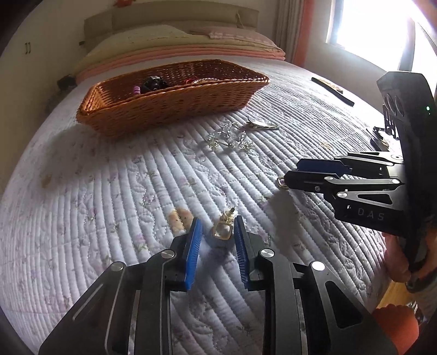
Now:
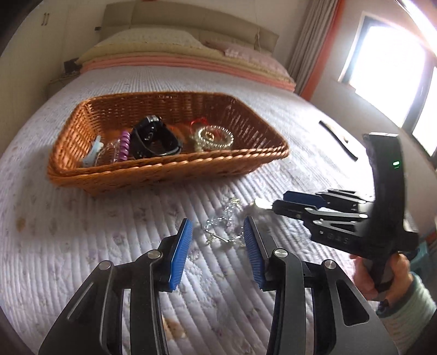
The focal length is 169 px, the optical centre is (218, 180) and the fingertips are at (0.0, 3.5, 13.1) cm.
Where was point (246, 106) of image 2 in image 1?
[231, 63]
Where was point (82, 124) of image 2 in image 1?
[97, 99]
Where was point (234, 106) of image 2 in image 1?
[221, 65]
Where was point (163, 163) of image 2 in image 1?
[166, 91]
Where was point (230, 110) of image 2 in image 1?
[219, 70]
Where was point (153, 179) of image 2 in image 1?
[161, 116]
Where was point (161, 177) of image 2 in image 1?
[167, 112]
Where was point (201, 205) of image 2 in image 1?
[203, 129]
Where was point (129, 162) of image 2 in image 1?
[141, 95]
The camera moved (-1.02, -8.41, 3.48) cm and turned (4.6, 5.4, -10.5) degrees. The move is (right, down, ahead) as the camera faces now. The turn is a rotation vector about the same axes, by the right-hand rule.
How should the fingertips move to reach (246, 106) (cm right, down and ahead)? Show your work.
Match in image 1: (231, 63)
Lens distortion: too large to triangulate
Estimated depth ≈ 27.7 cm
Right of the camera ≈ 5.0 cm
Down from the camera ≈ -13.3 cm
Offset = (right, down, depth) − fingertips = (5.0, -13.3, 27.7) − (0.0, 3.5, 13.1) = (5.0, -16.8, 14.6) cm
Between the fingers? no
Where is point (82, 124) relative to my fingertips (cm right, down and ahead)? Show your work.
Match in image 1: (97, 99)
Lens distortion: too large to triangulate
Estimated depth ≈ 16.5 cm
Right of the camera ≈ -18.8 cm
Down from the camera ≈ -7.7 cm
Offset = (right, down, depth) − fingertips = (-18.8, -7.7, 16.5) − (0.0, 3.5, 13.1) = (-18.8, -11.2, 3.4) cm
Between the fingers? no
